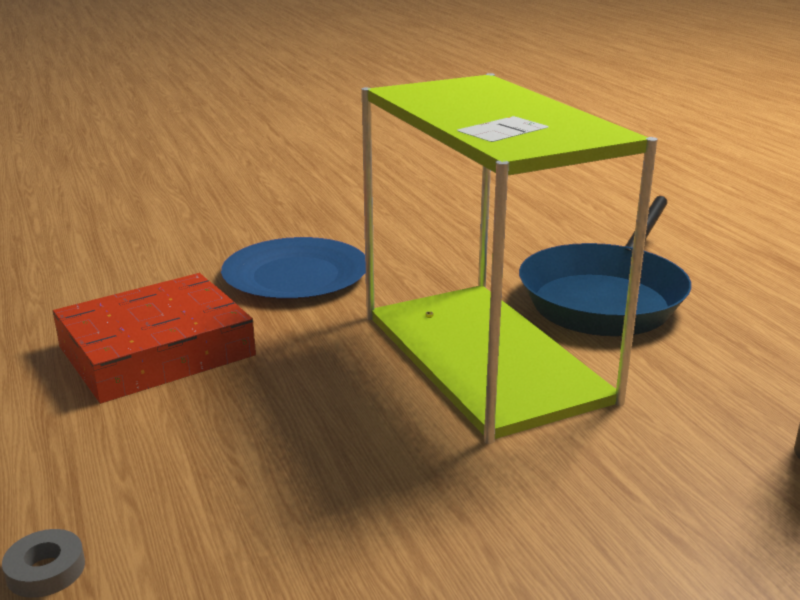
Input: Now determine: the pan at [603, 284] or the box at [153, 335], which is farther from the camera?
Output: The pan.
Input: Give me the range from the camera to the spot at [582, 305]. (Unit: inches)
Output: 51.6 inches.
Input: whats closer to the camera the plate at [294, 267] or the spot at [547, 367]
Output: The spot at [547, 367].
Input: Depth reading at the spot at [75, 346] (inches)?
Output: 44.3 inches.
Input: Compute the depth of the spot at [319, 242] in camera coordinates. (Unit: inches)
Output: 58.7 inches.
